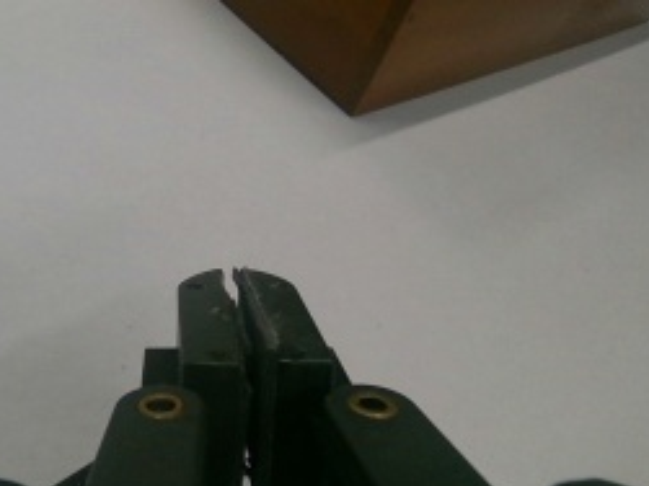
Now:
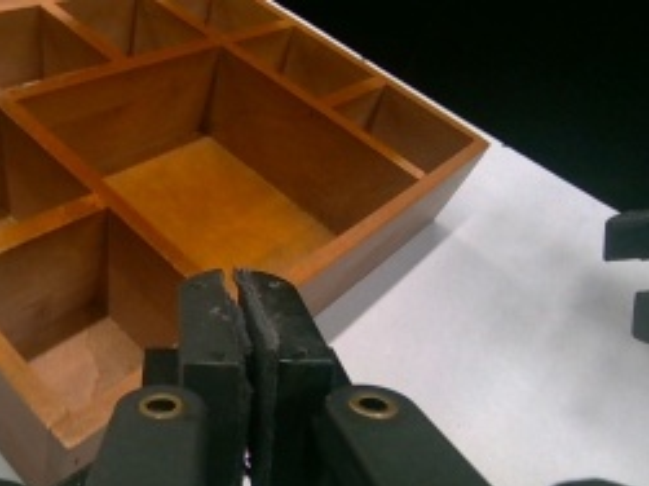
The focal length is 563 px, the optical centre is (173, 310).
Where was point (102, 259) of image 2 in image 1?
out of view
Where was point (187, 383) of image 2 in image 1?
on the gripper
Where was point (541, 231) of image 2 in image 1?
out of view
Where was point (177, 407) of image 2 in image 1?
on the gripper
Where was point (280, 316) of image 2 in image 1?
on the gripper
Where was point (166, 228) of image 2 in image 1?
out of view
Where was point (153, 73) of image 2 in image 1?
out of view
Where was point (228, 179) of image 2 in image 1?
out of view
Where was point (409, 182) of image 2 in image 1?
out of view
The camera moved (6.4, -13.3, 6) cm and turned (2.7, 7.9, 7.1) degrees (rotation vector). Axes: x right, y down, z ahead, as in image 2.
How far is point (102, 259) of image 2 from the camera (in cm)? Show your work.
Match in image 1: out of view, so can't triangulate
Depth ≈ 20.0 cm
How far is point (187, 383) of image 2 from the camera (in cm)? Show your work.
Match in image 1: it moves with the camera, so can't triangulate
Depth ≈ 8.0 cm
